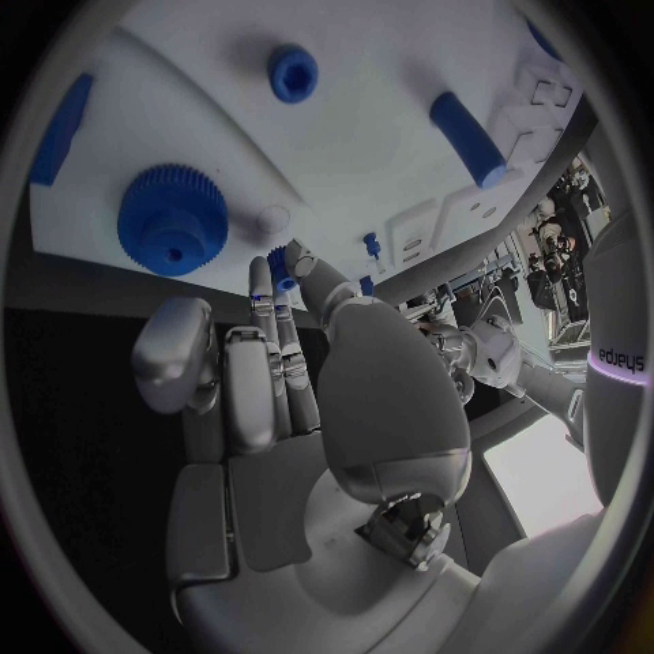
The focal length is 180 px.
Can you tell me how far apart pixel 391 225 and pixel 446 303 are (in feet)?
4.580

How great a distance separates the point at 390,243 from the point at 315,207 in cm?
11.5

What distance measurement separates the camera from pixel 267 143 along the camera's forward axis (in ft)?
0.189

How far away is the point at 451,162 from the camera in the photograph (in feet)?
0.318

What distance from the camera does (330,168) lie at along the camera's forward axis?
0.265 ft

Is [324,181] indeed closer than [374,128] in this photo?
No

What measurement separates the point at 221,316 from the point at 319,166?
0.653 feet

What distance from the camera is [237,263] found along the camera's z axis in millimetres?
138

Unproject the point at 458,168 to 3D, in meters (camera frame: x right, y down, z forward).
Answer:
(0.111, -0.103, 0.103)

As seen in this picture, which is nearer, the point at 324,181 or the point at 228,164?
the point at 228,164

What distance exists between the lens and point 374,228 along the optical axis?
15.8 centimetres

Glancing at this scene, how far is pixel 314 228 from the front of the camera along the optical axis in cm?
13.4

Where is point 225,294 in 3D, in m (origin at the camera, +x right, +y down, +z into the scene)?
(-0.099, -0.026, 0.173)

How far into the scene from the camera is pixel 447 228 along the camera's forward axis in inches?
7.06

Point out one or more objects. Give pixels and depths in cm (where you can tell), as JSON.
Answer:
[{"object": "blue gear", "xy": [172, 217], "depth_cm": 5.8}, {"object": "small blue bushing", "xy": [292, 74]}]

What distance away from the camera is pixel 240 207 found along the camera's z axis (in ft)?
0.303

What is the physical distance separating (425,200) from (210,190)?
16.6 cm
